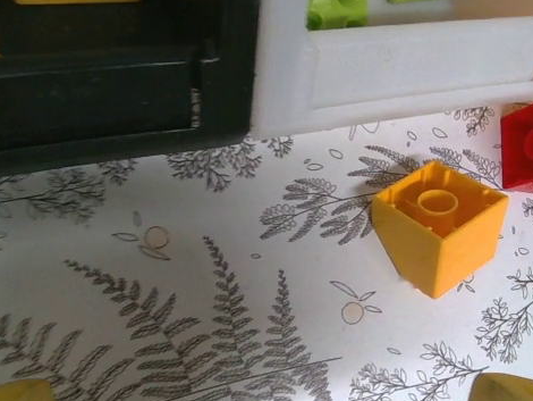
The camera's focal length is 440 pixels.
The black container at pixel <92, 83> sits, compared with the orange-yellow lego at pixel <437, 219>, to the left in the photo.
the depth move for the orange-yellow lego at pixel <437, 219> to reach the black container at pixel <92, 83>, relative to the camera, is closer
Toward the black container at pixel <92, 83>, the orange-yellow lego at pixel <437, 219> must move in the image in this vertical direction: up.
